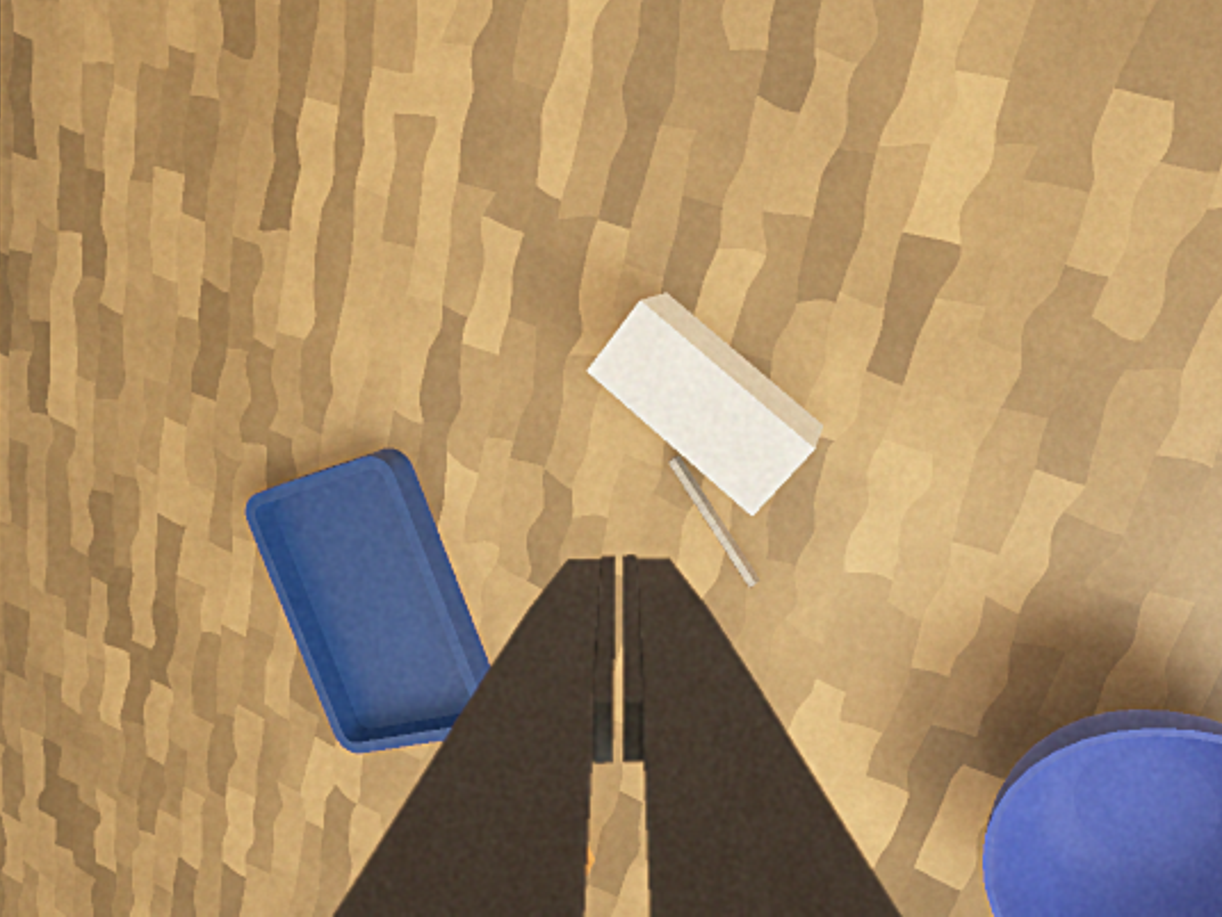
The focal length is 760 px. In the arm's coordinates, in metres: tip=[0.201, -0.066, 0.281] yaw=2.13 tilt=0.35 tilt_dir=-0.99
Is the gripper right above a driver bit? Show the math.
Driver bit: at (714, 521)
Where the gripper would land: (794, 355)
Gap right in the picture ≈ -0.034 m
Gap up in the picture ≈ -0.080 m
Picture right, in the arm's axes = (cos(yaw), sin(yaw)) = (cos(2.13), sin(2.13)) = (-0.531, 0.848)
Picture up, in the arm's axes = (-sin(yaw), cos(yaw)) = (-0.848, -0.531)
Move = gap right × picture right + gap up × picture up = -0.034 × (-0.531, 0.848) + (-0.080) × (-0.848, -0.531) = (0.086, 0.014) m
Goal = tip + move = (0.201, -0.066) + (0.086, 0.014) = (0.287, -0.052) m
Length of the move = √(0.086² + 0.014²) = 0.087 m
Lined up (within 0.02 m)? 0.087 ≥ 0.02, so no
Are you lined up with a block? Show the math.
Block: at (705, 400)
Where the gripper would land: (794, 355)
Gap right in the picture ≈ -0.031 m
Gap up in the picture ≈ -0.015 m
Picture right, in the arm's axes = (cos(yaw), sin(yaw)) = (cos(2.13), sin(2.13)) = (-0.531, 0.848)
Picture up, in the arm's axes = (-sin(yaw), cos(yaw)) = (-0.848, -0.531)
Move = gap right × picture right + gap up × picture up = -0.031 × (-0.531, 0.848) + (-0.015) × (-0.848, -0.531) = (0.029, -0.018) m
Goal = tip + move = (0.201, -0.066) + (0.029, -0.018) = (0.230, -0.084) m
Length of the move = √(0.029² + (-0.018)²) = 0.034 m
Lined up (within 0.02 m)? 0.034 ≥ 0.02, so no
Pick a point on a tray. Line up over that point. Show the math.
Tray: at (370, 601)
Where the gripper would land: (794, 355)
Gap right in the picture ≈ -0.236 m
Gap up in the picture ≈ -0.158 m
Picture right, in the arm's axes = (cos(yaw), sin(yaw)) = (cos(2.13), sin(2.13)) = (-0.531, 0.848)
Picture up, in the arm's axes = (-sin(yaw), cos(yaw)) = (-0.848, -0.531)
Move = gap right × picture right + gap up × picture up = -0.236 × (-0.531, 0.848) + (-0.158) × (-0.848, -0.531) = (0.259, -0.116) m
Goal = tip + move = (0.201, -0.066) + (0.259, -0.116) = (0.460, -0.182) m
Length of the move = √(0.259² + (-0.116)²) = 0.284 m
Lined up already (within 0.02 m)? 0.284 ≥ 0.02, so no
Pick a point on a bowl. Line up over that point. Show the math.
Bowl: at (1175, 826)
Where the gripper would land: (794, 355)
Gap right in the picture ≈ 0.169 m
Gap up in the picture ≈ -0.192 m
Picture right, in the arm's axes = (cos(yaw), sin(yaw)) = (cos(2.13), sin(2.13)) = (-0.531, 0.848)
Picture up, in the arm's axes = (-sin(yaw), cos(yaw)) = (-0.848, -0.531)
Move = gap right × picture right + gap up × picture up = 0.169 × (-0.531, 0.848) + (-0.192) × (-0.848, -0.531) = (0.073, 0.245) m
Goal = tip + move = (0.201, -0.066) + (0.073, 0.245) = (0.274, 0.179) m
Length of the move = √(0.073² + 0.245²) = 0.256 m
Lined up already (within 0.02 m)? 0.256 ≥ 0.02, so no
